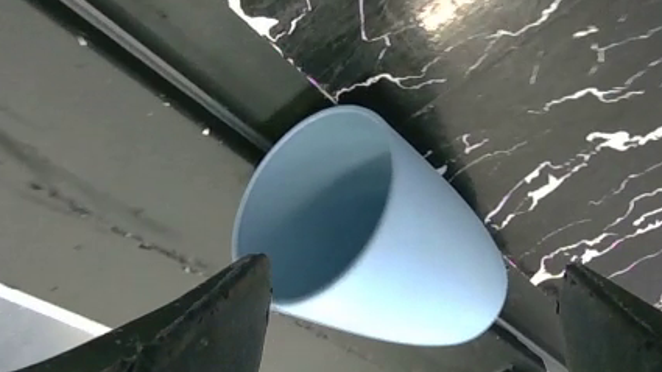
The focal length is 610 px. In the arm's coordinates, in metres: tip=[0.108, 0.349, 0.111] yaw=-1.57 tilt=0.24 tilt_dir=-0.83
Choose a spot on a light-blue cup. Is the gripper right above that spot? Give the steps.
Light-blue cup: at (380, 252)
Where the gripper would land: (361, 71)
Gap right in the image ≈ -0.003 m
Gap up in the image ≈ -0.028 m
Image right, in the arm's axes = (cos(yaw), sin(yaw)) = (cos(-1.57), sin(-1.57)) = (0.001, -1.000)
Image up, in the arm's axes = (-sin(yaw), cos(yaw)) = (1.000, 0.001)
Move = gap right × image right + gap up × image up = -0.003 × (0.001, -1.000) + (-0.028) × (1.000, 0.001) = (-0.028, 0.003) m
Target = tip + move = (0.108, 0.349) + (-0.028, 0.003) = (0.080, 0.352) m
Distance to move = √((-0.028)² + 0.003²) = 0.028 m
Lined up (within 0.02 m)? 0.028 ≥ 0.02, so no
